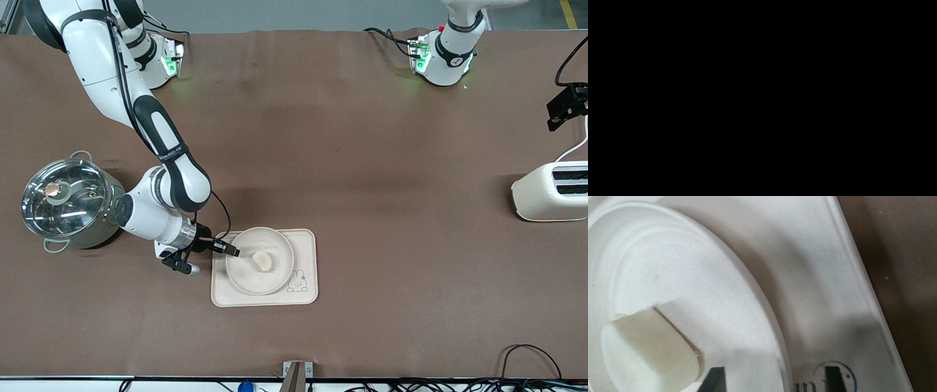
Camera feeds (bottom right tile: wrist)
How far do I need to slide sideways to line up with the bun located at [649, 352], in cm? 7.8 cm to the left
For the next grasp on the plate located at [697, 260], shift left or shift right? left
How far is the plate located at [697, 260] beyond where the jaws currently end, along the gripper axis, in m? ~0.038 m
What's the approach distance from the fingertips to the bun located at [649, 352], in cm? ~2.5 cm
